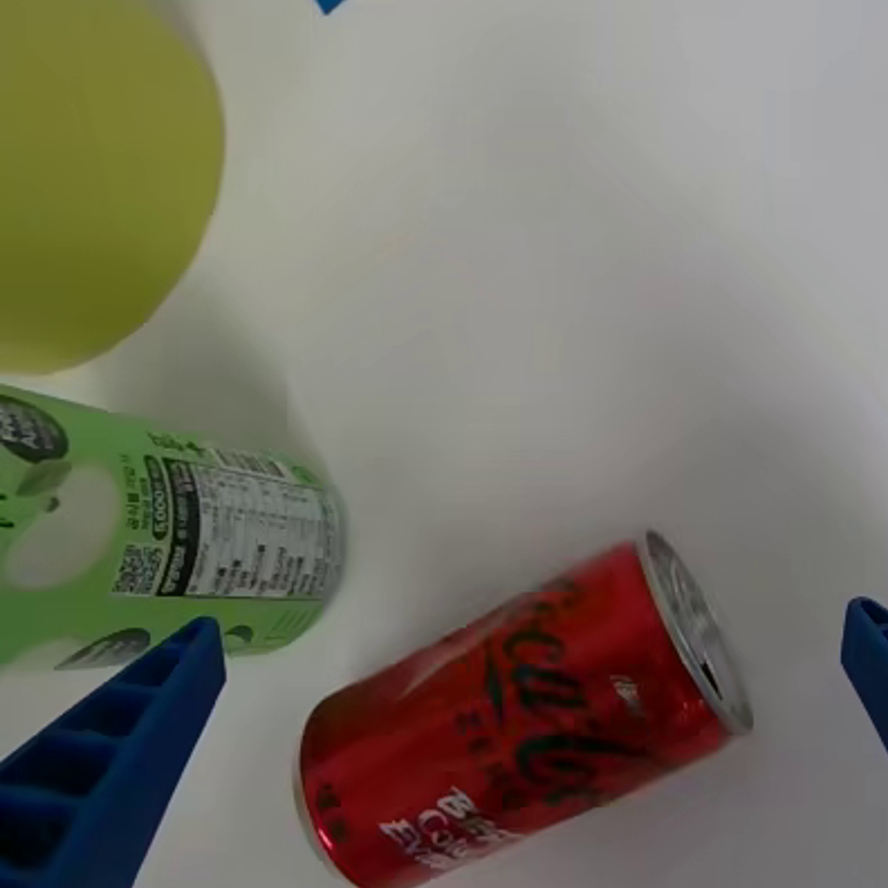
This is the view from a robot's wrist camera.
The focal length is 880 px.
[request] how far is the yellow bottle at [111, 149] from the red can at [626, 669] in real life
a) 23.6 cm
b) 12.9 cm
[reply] a) 23.6 cm
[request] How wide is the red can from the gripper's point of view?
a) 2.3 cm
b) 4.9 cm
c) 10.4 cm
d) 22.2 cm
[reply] b) 4.9 cm
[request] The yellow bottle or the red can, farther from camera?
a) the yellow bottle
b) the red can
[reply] a) the yellow bottle
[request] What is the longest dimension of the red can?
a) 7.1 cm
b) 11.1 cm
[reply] b) 11.1 cm
